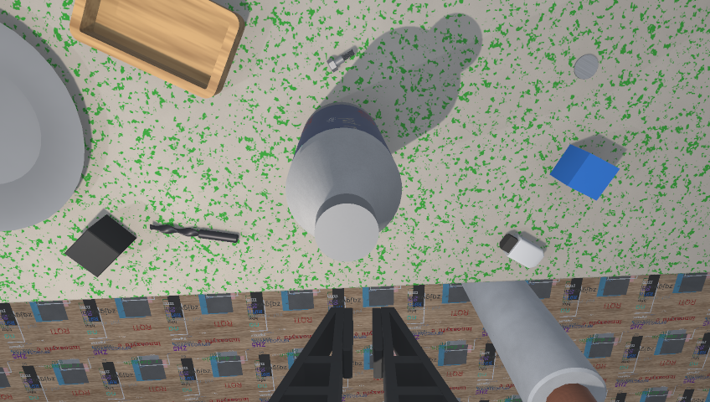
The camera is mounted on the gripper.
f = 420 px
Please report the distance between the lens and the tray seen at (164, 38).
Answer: 0.327 m
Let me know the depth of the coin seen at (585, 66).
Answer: 0.351 m
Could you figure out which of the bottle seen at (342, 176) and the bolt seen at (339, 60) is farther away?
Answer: the bolt
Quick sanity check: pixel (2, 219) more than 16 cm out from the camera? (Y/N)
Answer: Y
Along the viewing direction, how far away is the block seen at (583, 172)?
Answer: 0.353 m
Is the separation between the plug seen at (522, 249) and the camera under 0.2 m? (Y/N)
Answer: N
